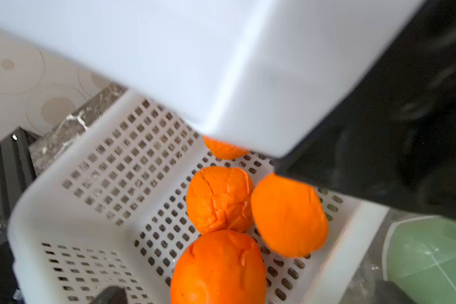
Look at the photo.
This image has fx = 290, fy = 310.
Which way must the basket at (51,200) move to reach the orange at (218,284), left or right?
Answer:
Right
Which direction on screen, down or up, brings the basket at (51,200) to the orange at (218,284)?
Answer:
Down
